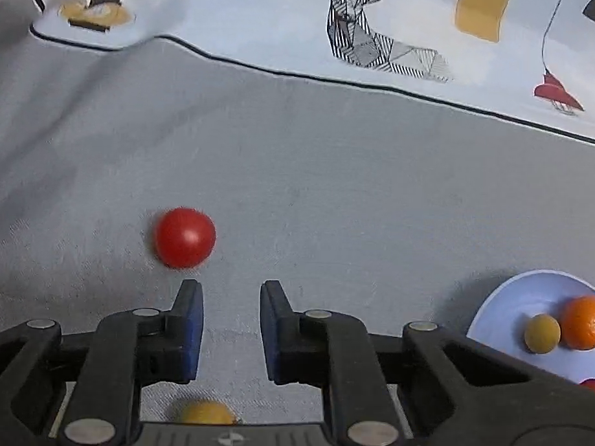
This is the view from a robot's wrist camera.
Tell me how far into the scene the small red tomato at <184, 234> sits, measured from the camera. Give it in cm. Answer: around 24.6 cm
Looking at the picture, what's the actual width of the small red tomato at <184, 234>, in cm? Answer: around 3.2 cm
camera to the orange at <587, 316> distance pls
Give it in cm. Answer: around 25.6 cm
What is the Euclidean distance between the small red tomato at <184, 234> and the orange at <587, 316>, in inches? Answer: around 10.9 in
